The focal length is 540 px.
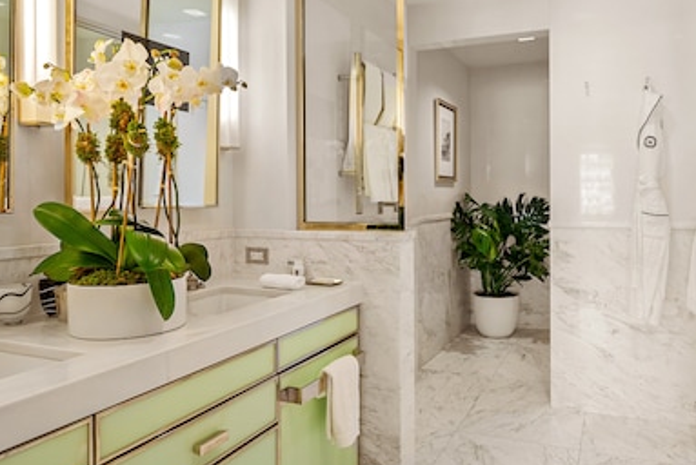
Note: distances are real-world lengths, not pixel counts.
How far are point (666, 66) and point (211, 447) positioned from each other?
116 inches

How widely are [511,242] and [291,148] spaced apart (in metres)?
2.97

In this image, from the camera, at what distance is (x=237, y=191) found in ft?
8.05

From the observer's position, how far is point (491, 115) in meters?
5.07

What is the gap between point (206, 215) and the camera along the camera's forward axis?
2.32 metres

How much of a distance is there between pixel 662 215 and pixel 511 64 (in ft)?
8.67

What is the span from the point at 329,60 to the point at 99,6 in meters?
0.88

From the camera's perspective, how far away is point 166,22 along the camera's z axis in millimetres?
2080

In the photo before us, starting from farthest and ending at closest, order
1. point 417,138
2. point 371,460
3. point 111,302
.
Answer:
point 417,138 → point 371,460 → point 111,302

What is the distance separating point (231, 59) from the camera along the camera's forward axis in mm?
2351

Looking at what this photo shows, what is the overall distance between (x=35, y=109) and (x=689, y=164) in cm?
300

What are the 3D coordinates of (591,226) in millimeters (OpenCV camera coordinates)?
(1452, -38, 3047)

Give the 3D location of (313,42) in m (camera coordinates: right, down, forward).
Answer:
(-0.14, -0.82, 2.36)

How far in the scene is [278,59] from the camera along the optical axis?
2341mm

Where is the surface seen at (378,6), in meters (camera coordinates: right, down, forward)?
(0.14, -0.97, 2.30)

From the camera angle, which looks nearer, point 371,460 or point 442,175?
point 371,460

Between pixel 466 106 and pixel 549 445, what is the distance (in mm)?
3323

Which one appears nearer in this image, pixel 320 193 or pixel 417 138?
pixel 320 193

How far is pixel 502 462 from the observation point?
2443mm

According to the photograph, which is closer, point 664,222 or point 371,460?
point 371,460

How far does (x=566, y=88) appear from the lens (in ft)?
10.1

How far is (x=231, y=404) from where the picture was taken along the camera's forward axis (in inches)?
58.6

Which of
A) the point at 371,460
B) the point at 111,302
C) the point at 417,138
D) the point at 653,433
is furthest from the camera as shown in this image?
the point at 417,138
